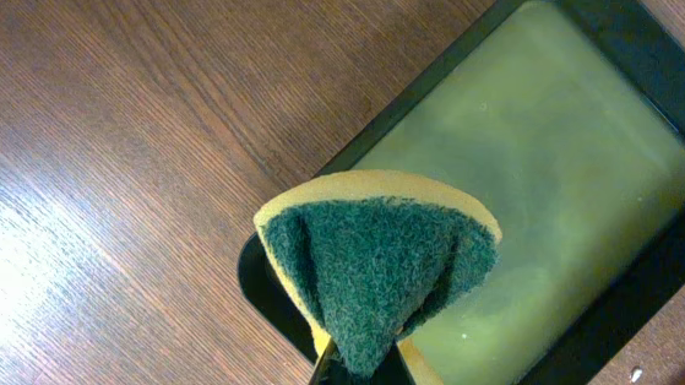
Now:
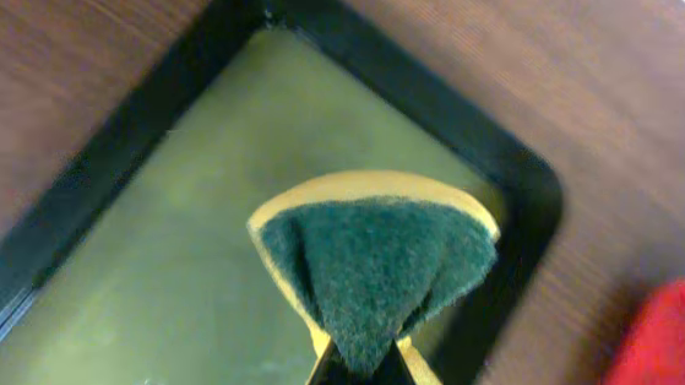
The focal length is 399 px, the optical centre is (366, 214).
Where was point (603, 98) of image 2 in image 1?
out of view
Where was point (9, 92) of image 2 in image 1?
[348, 28]
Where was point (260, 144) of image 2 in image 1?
[513, 91]
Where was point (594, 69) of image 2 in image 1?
out of view
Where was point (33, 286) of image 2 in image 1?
[351, 165]
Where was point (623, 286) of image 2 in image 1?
out of view
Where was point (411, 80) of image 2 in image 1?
[656, 56]
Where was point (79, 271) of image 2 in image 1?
[376, 161]
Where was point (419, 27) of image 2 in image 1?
[657, 11]
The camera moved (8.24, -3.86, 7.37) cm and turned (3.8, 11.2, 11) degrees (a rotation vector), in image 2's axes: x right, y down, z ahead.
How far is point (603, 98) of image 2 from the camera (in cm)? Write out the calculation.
In image 1: out of view, so can't triangulate
Estimated depth ~ 26.0 cm
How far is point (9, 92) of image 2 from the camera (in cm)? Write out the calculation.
In image 1: (348, 28)
Lens distortion: small
With the camera's turn undone = (348, 28) rotated by (-3.8, -11.2, -11) degrees = (237, 67)
Shift in x = 237 - 9 = 228 px
Pixels from centre = 237 - 366 = -129 px
Depth = (focal length * move right - pixels from centre * move ahead) / shift = (399 * 8.24 - (-129) * 7.37) / 228 = (3287.76 - (-950.73)) / 228 = 4238.49 / 228 = 18.6 cm
